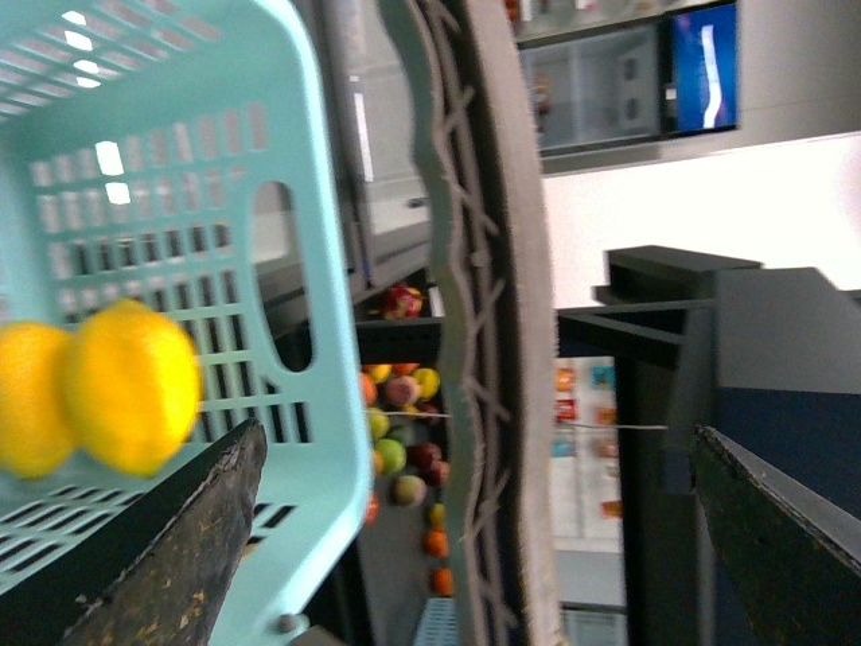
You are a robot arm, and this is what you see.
<question>Which way should the camera turn, right or left, for the lemon at [128, 390] to still be visible after whatever is at the centre of the current view has left the frame?</question>
<answer>left</answer>
<question>Swiping the lemon at [128, 390] away from the gripper: left or right, from the camera's view?</question>
<answer>left</answer>
